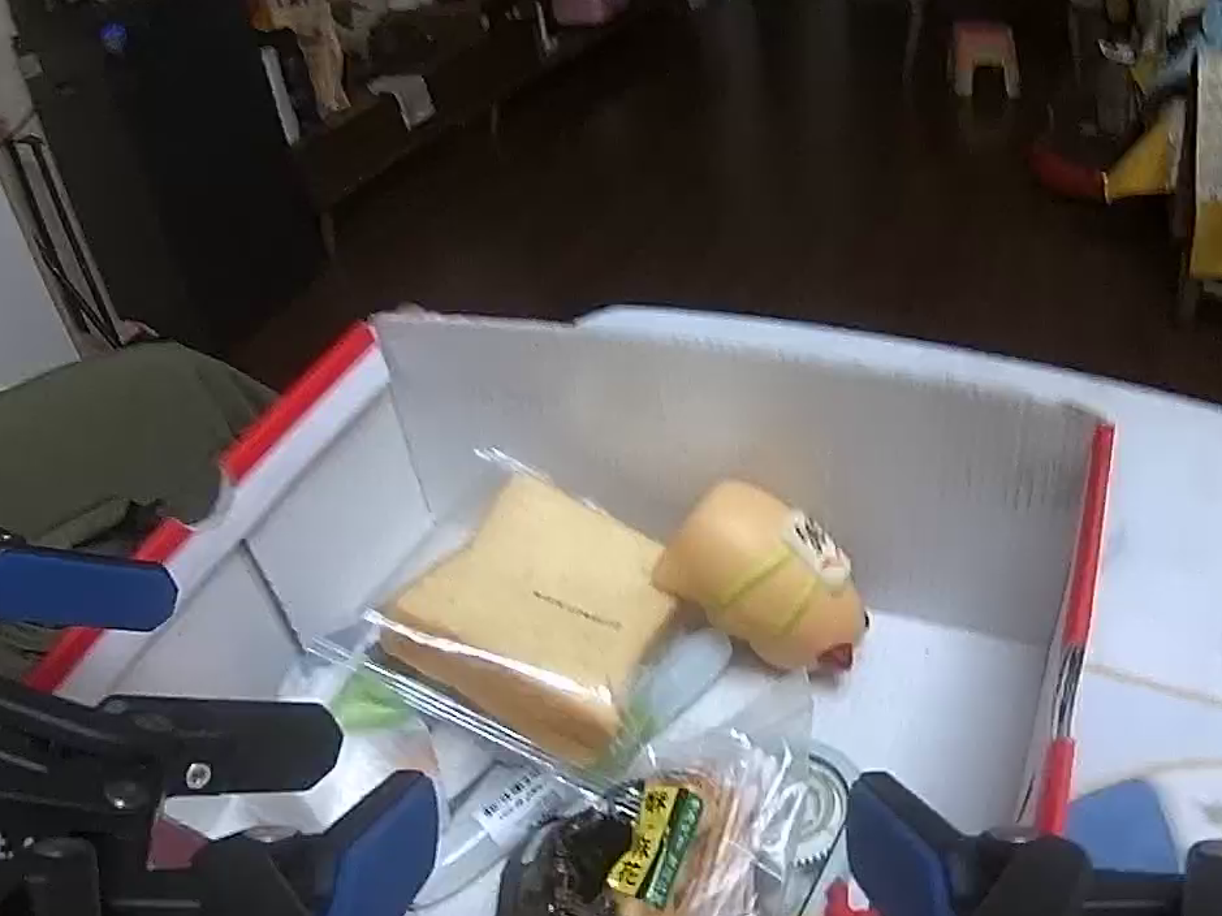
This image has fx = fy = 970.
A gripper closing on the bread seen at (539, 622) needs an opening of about 71 mm.
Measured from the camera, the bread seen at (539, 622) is 301 mm away.
